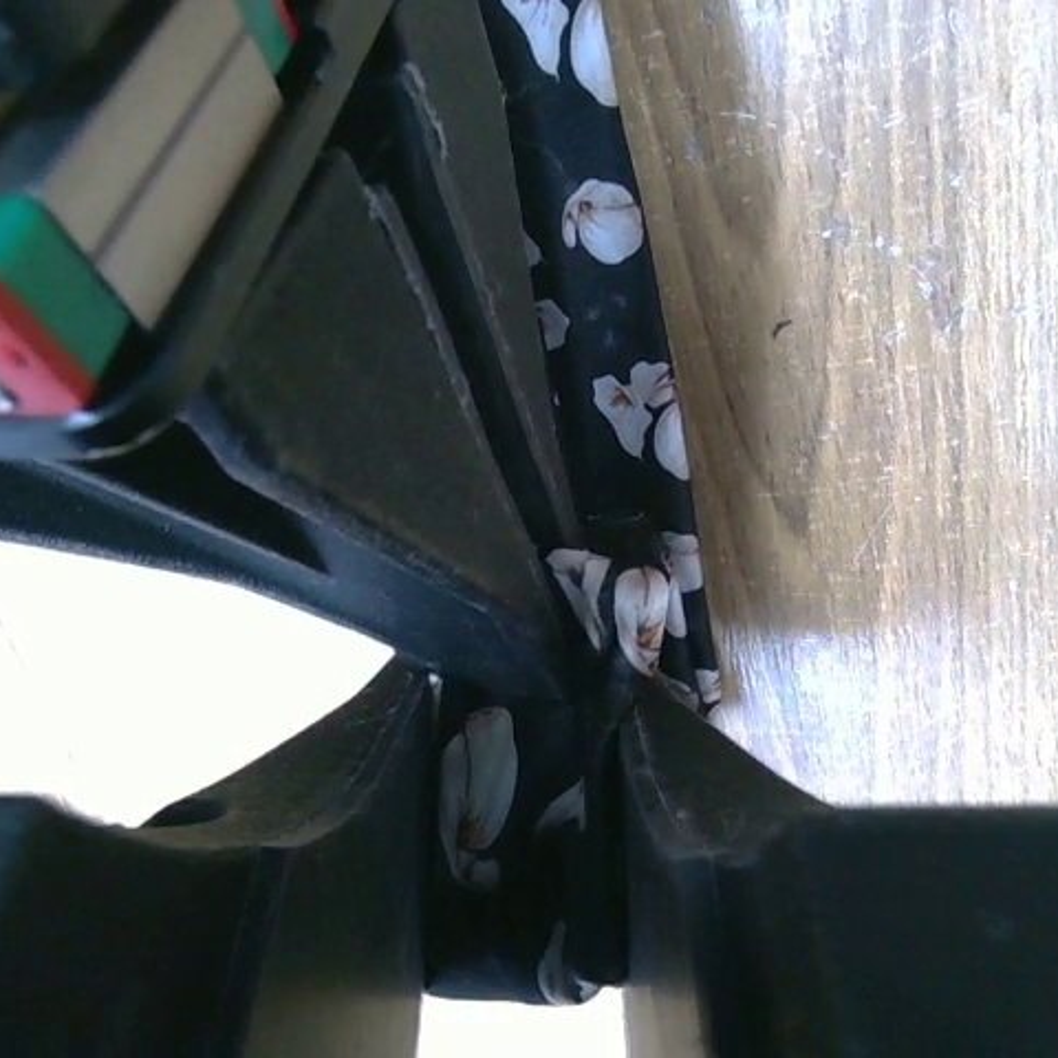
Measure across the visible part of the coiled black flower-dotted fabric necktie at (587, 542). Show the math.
Actual span ≈ 12.3 cm
Endpoints: (561, 1004), (614, 80)
Apparent span = sqrt((614 - 561)^2 + (1004 - 80)^2) = 926 px
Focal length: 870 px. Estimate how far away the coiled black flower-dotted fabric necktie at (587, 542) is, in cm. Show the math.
Depth = focal length * actual span / apparent span = 870 * 12.3 / 926 = 11.6 cm
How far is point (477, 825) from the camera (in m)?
0.11
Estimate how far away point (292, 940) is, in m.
0.05
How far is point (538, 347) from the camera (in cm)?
10.3
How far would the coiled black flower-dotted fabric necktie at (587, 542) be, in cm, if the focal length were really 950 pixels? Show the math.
Depth = focal length * actual span / apparent span = 950 * 12.3 / 926 = 12.6 cm
